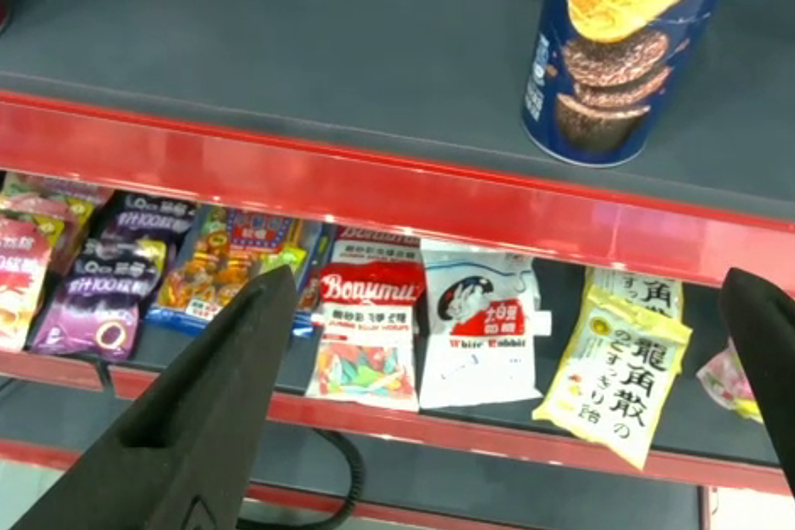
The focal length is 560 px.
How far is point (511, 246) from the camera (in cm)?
29.0
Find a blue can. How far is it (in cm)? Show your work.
Location: (611, 77)
Edge pixels: (534, 60), (668, 86)
Apparent size = √((668 − 534)² + (86 − 60)²) = 136 px
True size ≈ 5.7 cm
Depth = focal length × true size ÷ apparent size = 560 × 5.7 ÷ 136 = 23.5 cm
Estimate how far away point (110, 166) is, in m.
0.284
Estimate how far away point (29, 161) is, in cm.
28.5
